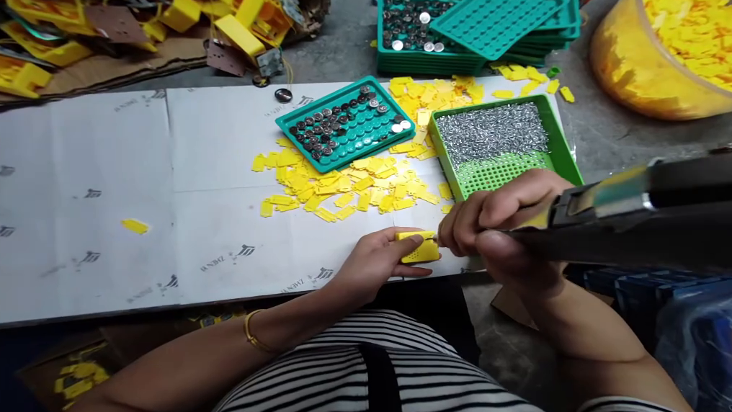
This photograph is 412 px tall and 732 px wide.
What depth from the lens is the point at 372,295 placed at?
21.4 centimetres

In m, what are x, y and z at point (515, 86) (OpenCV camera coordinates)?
(0.201, -0.213, 0.296)

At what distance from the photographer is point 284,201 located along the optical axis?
0.297 m

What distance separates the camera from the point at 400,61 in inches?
11.51

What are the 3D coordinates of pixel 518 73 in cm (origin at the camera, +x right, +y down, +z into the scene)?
(20.6, -23.6, 29.7)

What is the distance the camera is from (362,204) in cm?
29.0

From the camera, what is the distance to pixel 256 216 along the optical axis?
302 mm

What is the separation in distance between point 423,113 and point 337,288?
0.929ft

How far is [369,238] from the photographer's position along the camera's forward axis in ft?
0.797

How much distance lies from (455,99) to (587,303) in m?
0.327

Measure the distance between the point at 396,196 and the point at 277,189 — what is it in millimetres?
146

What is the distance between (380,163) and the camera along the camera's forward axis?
0.289 metres

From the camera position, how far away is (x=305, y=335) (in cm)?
21.7

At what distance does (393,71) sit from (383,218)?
25.3cm

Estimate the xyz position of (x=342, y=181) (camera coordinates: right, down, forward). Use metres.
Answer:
(-0.027, -0.039, 0.290)

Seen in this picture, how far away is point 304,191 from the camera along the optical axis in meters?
0.293
